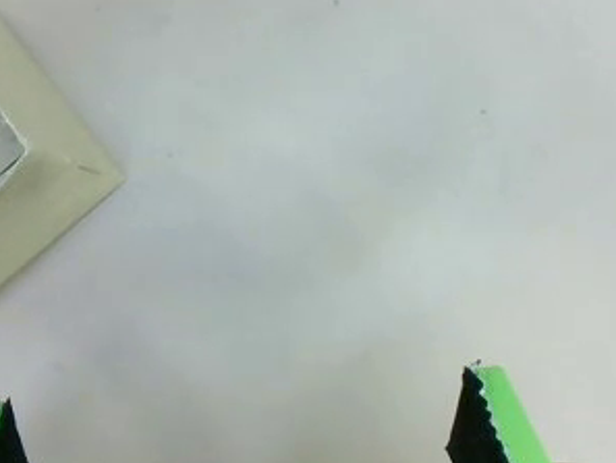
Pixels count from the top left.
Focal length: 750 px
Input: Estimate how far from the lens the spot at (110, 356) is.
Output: Depth: 23.6 centimeters.
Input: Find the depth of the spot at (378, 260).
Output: Maybe 23.8 centimeters.
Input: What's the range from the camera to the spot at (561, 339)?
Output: 23.7 centimeters.
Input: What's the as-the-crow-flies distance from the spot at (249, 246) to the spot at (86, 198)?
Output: I'd say 5.4 centimeters.
